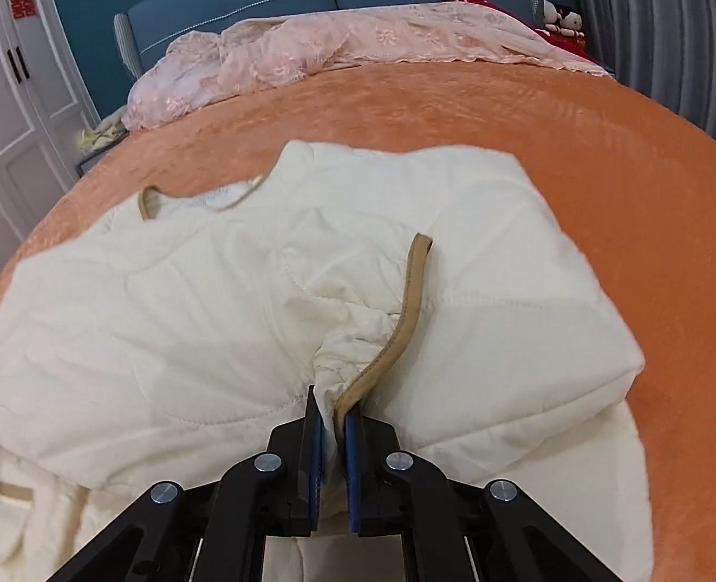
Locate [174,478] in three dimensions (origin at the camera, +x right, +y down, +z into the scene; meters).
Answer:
(-0.070, 0.072, 0.102)

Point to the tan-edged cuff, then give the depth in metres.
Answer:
[410, 297], 0.126 metres

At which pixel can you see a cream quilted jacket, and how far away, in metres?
(202, 329), 0.146 metres

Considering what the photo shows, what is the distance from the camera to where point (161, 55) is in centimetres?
97.5

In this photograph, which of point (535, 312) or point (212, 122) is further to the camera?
point (212, 122)

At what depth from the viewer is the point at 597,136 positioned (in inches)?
12.96

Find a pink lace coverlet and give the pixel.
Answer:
[331,47]

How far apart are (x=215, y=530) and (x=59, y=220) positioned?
726 millimetres

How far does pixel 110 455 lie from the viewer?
0.106 m

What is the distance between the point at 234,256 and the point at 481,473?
0.519ft

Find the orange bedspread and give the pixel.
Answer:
(574,134)

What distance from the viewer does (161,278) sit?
178mm

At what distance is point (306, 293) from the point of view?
0.472 feet

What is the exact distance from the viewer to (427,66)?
27.85 inches

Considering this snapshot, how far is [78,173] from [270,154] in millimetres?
1579

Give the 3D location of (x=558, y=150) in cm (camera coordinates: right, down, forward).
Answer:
(21.8, -15.3, 29.5)

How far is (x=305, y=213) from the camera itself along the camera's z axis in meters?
0.191

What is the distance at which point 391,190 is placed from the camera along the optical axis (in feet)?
0.635

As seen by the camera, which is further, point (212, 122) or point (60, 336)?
point (212, 122)

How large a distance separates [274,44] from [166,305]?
102.1 centimetres
